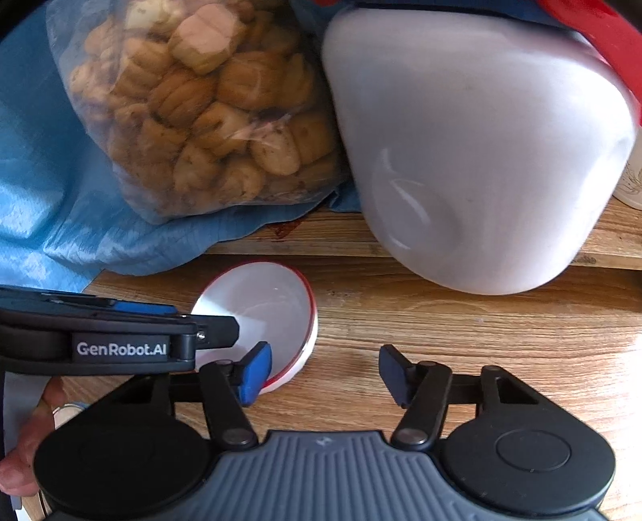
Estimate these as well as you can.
Input: I need to know which of the spot at pixel 268,102 and the spot at pixel 370,77 is farther from the camera.
A) the spot at pixel 268,102
B) the spot at pixel 370,77
Output: A
Input: I'd like the distance from the camera to the spot at pixel 205,184.
A) 233 millimeters
B) 391 millimeters
C) 138 millimeters
Output: C
Input: In this picture, how far from the camera is the spot at pixel 325,380?
A) 175 millimeters
B) 115 millimeters
Output: A
Input: How much further from the lens than the spot at pixel 480,123 is the spot at pixel 527,289?
A) 30 millimeters
B) 44 millimeters
C) 98 millimeters
D) 66 millimeters
Output: B
Input: Range to the spot at pixel 148,221?
A) 84 millimeters
B) 127 millimeters
C) 192 millimeters
Output: C
Input: how far is the spot at pixel 527,289 from the spot at pixel 205,184 in real life
A) 88 millimeters
B) 155 millimeters
Output: B
